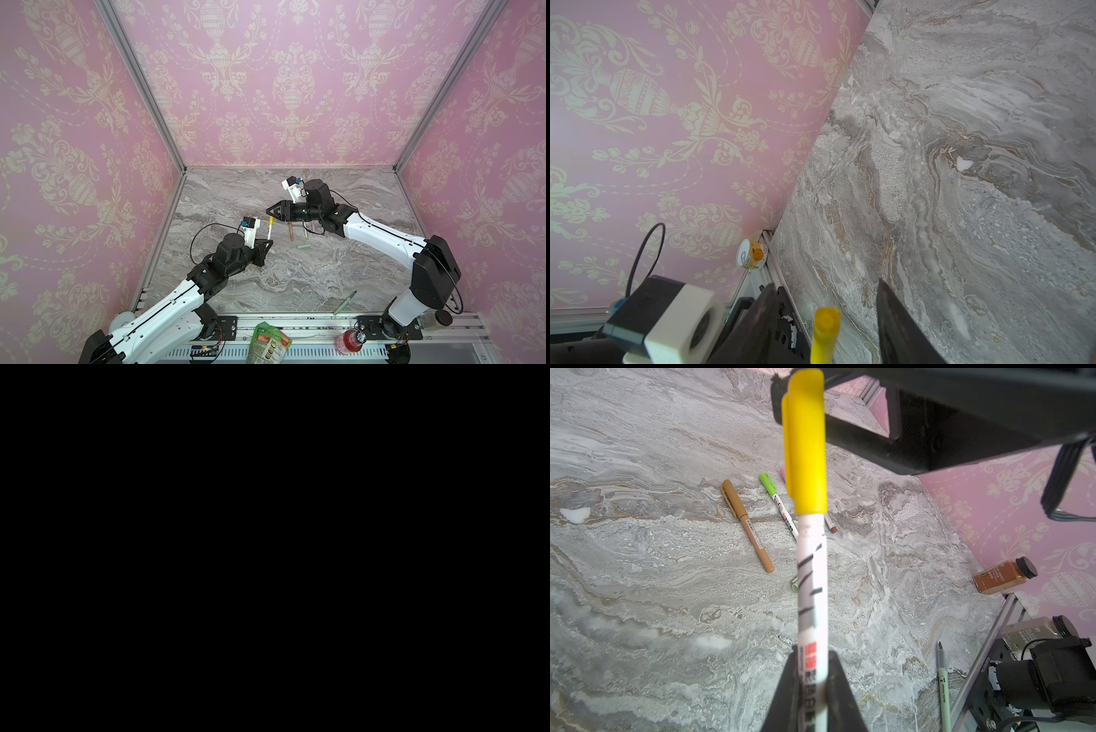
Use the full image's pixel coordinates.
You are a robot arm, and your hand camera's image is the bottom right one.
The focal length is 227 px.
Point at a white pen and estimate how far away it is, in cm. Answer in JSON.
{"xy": [810, 580], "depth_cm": 7.1}
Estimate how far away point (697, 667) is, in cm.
21.1
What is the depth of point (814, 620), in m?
0.071
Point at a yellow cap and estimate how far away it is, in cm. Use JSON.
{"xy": [805, 440], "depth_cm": 7.0}
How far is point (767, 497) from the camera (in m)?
0.353
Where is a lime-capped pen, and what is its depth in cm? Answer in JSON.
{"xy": [776, 499], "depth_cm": 34.9}
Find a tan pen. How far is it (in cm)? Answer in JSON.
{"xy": [747, 526], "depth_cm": 30.0}
